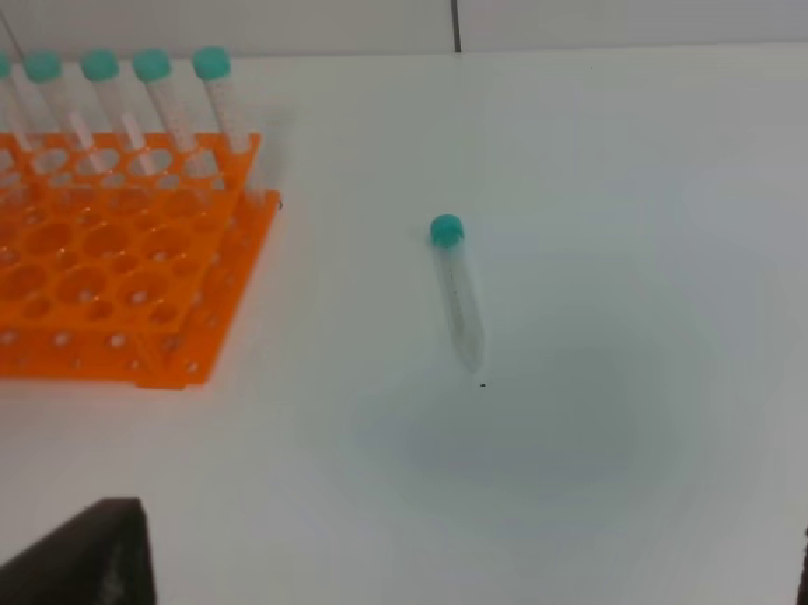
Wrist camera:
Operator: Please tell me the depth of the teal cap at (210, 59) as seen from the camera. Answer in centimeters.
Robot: I'd estimate 51.1 cm.
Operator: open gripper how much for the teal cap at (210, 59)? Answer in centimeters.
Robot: Roughly 2.0 cm.
